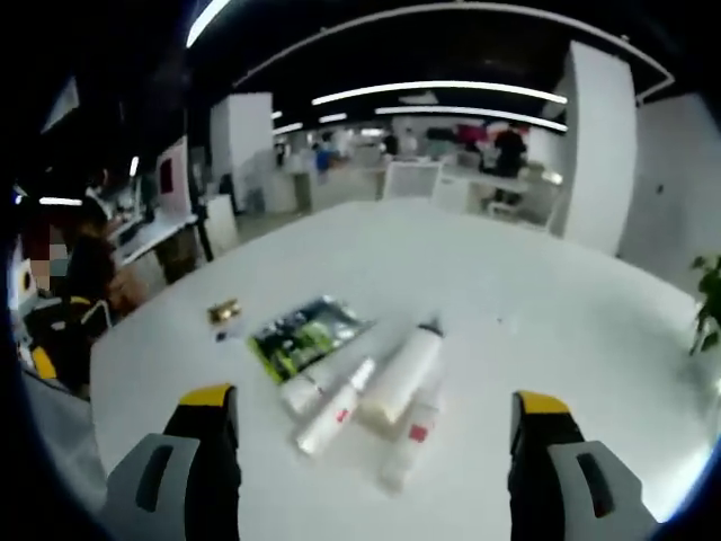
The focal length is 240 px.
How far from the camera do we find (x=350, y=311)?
37.8 centimetres

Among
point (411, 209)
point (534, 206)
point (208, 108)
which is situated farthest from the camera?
point (208, 108)

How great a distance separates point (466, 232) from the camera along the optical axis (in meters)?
0.679

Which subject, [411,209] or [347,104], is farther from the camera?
[347,104]

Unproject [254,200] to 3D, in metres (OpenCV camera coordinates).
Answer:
(-2.102, -1.429, 3.607)

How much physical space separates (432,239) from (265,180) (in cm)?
362.9

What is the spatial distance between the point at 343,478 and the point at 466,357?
211 millimetres

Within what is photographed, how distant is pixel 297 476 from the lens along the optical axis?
16.3cm

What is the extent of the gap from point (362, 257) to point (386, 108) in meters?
5.074

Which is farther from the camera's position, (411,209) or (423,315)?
(411,209)

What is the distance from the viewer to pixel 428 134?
4.180 meters

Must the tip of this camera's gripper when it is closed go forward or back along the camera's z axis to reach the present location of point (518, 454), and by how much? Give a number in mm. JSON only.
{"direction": "back", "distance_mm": 70}

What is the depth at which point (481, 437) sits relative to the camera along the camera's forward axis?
0.624 feet

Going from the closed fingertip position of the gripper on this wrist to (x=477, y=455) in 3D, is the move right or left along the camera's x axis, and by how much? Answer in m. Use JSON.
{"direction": "right", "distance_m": 0.089}

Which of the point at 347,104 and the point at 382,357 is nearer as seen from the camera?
the point at 382,357

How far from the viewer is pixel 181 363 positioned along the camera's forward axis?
0.878 feet

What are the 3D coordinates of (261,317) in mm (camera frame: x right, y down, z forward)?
(-191, 60, 371)

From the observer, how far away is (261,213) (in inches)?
145.57

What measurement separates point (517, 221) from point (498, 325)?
1.830 m

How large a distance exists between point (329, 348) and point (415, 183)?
1.613 m

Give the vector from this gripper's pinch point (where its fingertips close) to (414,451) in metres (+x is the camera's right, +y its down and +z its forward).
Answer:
(0.022, 0.090, 0.039)

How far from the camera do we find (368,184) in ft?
8.273

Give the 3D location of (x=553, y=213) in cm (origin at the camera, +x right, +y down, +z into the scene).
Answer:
(131.8, -50.5, 134.6)

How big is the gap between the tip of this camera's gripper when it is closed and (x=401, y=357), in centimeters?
12.7

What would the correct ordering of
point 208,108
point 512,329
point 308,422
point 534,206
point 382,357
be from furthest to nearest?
point 208,108
point 534,206
point 512,329
point 382,357
point 308,422

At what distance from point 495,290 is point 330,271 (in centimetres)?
33.4

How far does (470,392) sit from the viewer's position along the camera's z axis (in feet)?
0.790
